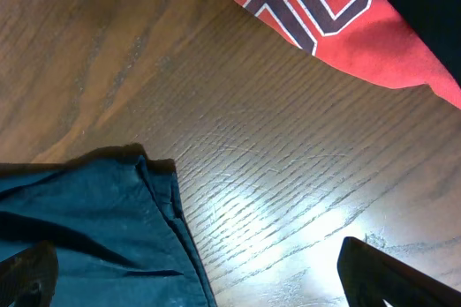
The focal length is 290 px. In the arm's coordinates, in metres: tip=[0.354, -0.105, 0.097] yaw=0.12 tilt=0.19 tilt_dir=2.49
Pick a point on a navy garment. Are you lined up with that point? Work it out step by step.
Navy garment: pixel (101, 207)
Spot straight below the gripper: (217, 162)
Error right in the image ≈ -0.089 m
Error up in the image ≈ -0.042 m
Image right, in the arm's axes = (cos(yaw), sin(yaw)) = (cos(0.12), sin(0.12)) = (0.993, 0.120)
Image up, in the arm's axes = (-sin(yaw), cos(yaw)) = (-0.120, 0.993)
Move = error right × image right + error up × image up = -0.089 × (0.993, 0.120) + (-0.042) × (-0.120, 0.993) = (-0.083, -0.052) m
Goal = tip + move = (0.354, -0.105) + (-0.083, -0.052) = (0.271, -0.157) m
Length of the move = √((-0.083)² + (-0.052)²) = 0.098 m
Lined up (within 0.02 m)? 0.098 ≥ 0.02, so no
